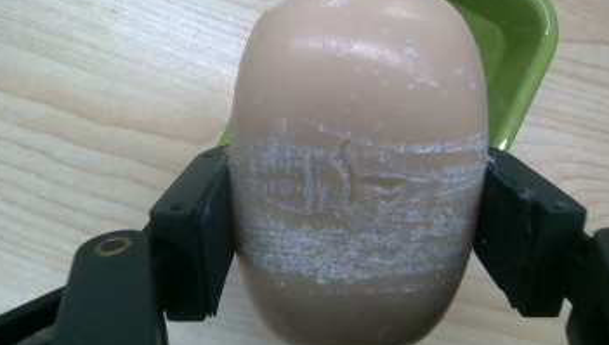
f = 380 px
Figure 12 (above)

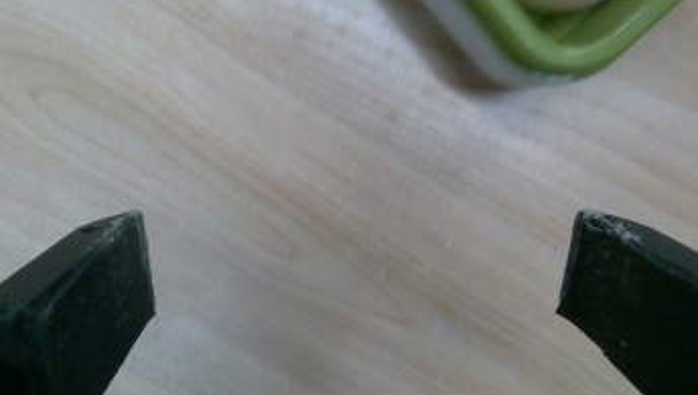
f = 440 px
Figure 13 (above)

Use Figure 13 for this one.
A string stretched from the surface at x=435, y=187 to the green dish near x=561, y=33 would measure 61 mm.
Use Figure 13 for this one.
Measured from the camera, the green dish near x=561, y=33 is 122 mm away.
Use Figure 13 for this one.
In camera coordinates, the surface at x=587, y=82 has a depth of 157 mm.
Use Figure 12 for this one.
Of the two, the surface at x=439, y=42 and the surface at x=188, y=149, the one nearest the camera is the surface at x=439, y=42.
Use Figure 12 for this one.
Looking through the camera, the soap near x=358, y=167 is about 65 mm away.
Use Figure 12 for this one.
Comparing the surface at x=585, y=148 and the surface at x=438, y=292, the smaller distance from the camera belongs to the surface at x=438, y=292.
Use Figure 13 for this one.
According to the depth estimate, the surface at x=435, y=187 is 159 mm from the camera.
